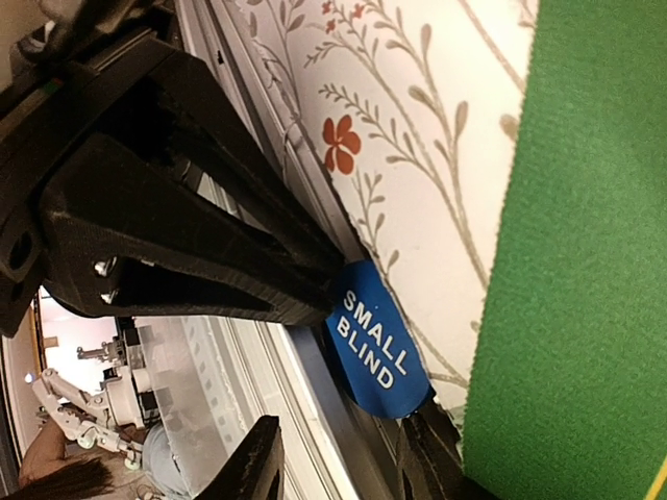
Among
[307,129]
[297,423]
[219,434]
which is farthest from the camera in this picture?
[219,434]

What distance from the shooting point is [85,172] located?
54 millimetres

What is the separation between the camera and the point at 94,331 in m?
2.481

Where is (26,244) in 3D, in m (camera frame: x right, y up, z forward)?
(-0.060, 0.001, 0.051)

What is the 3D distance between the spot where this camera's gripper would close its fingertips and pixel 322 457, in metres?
0.019

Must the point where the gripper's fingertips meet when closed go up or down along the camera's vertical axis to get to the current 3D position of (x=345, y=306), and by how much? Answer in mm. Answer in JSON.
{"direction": "up", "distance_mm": 35}

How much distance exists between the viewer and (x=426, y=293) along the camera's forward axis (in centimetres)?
6.7

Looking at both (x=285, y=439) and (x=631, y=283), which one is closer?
(x=631, y=283)

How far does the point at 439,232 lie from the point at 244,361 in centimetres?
10.8

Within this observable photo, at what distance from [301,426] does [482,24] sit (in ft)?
0.401

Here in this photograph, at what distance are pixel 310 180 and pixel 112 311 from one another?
0.080 metres

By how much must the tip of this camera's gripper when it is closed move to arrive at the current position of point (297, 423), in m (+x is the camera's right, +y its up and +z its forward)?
(-0.014, -0.008, 0.019)

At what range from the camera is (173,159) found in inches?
3.49

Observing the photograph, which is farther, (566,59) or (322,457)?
(322,457)

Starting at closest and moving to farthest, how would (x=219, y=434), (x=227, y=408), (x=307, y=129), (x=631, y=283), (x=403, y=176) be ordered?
1. (x=631, y=283)
2. (x=403, y=176)
3. (x=307, y=129)
4. (x=227, y=408)
5. (x=219, y=434)

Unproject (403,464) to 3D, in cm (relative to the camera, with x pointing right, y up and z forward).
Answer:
(1.8, -5.7, 8.1)

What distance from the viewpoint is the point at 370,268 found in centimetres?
9.7

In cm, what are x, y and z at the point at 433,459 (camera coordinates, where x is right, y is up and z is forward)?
(2.1, -4.7, 6.7)

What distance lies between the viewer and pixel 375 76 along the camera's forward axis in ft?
0.232

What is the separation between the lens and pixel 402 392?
8.8 centimetres

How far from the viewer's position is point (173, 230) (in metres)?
0.067

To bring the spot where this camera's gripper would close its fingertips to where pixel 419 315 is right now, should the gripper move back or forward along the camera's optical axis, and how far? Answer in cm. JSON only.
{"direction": "back", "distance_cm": 2.5}

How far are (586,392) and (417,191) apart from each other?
4.6cm

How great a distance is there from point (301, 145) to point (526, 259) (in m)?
0.099

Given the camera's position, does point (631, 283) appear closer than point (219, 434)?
Yes

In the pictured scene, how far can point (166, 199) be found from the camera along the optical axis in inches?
2.63
